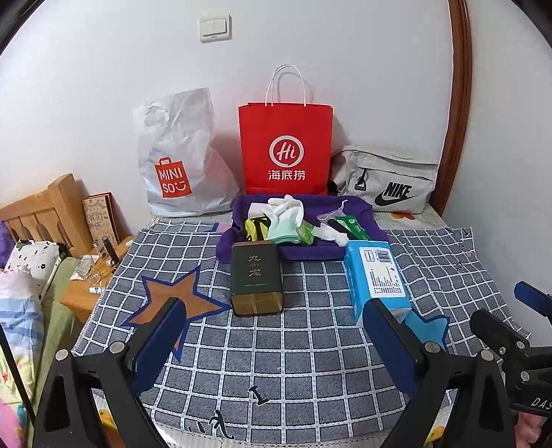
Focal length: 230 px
[request] Could you tell me how far apart the spot at <193, 232> and the spot at <430, 202> really are?
A: 579 millimetres
B: 254 millimetres
C: 383 millimetres
D: 874 millimetres
[reply] D
[request] How do the spot at <364, 147> and the spot at <162, 378> compare, which is closer to the camera?
A: the spot at <364, 147>
B: the spot at <162, 378>
[reply] B
[request] How far does the camera sit from the spot at <248, 361>?
A: 500 millimetres
B: 153 millimetres
C: 276 millimetres
[reply] C
